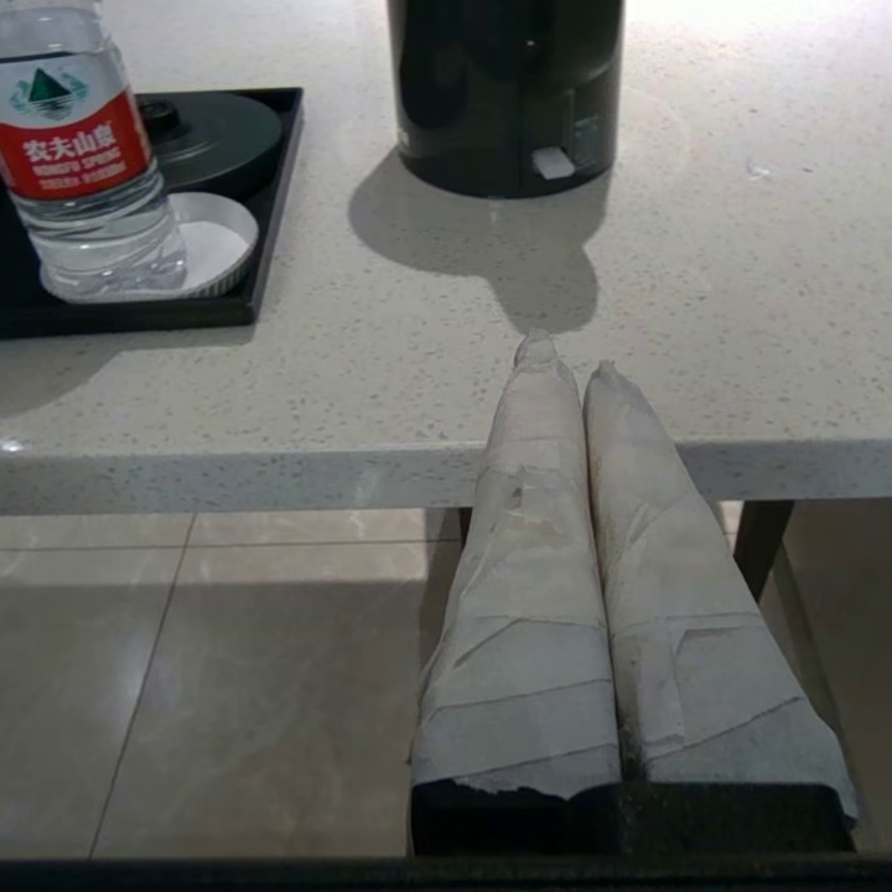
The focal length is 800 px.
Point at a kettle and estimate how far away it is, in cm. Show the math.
Position in the image: (508, 93)
Edge pixels: (397, 99), (618, 99)
Apparent size = 618 - 397 = 221 px
Real size ~ 11.3 cm
Distance from the camera = focal length * real size / apparent size = 800 * 11.3 / 221 = 40.9 cm
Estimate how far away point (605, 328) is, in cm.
33.6
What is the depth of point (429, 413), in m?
0.302
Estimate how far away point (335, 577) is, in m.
1.292
